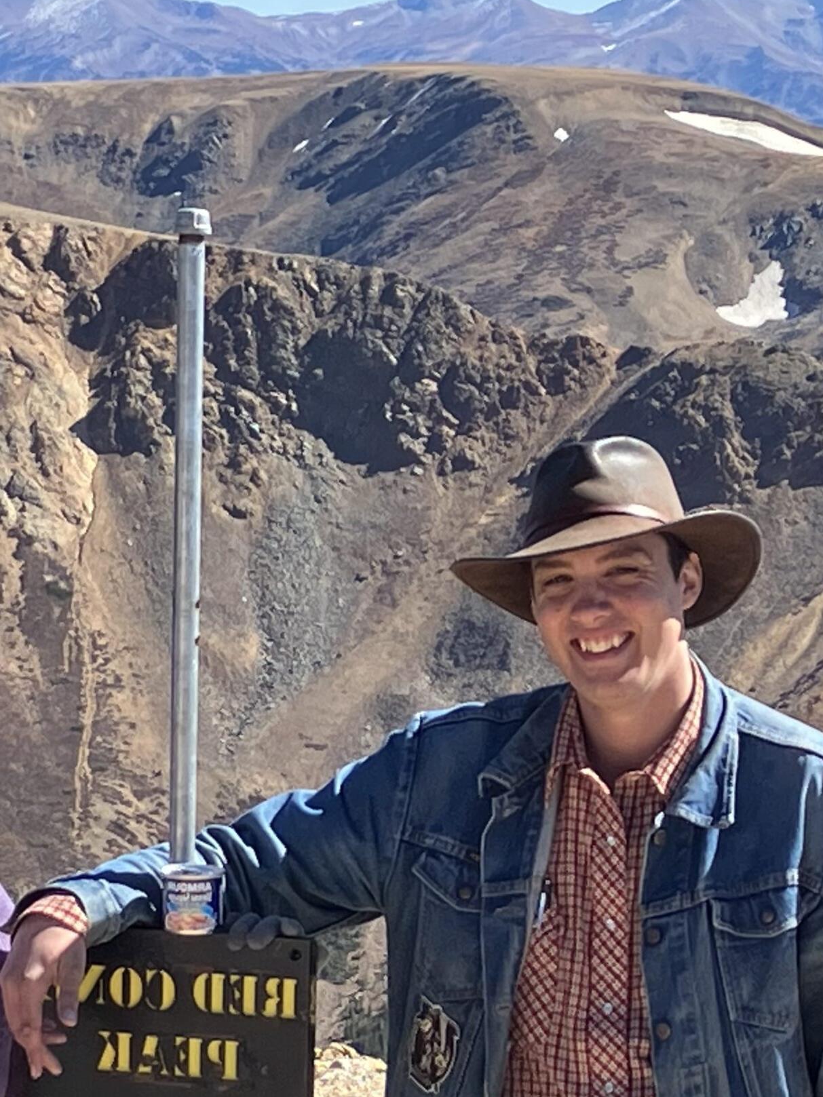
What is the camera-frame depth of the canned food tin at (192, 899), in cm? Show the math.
Edges: (193, 863), (192, 936)
Real size parallel to the image plane ≈ 10.7 cm
Size in the image = √((193 - 192)² + (936 - 863)²) = 73 px
Focal length ≈ 2080 px
Distance = focal length × real size / size in the image = 2080 × 10.7 / 73 = 304.9 cm
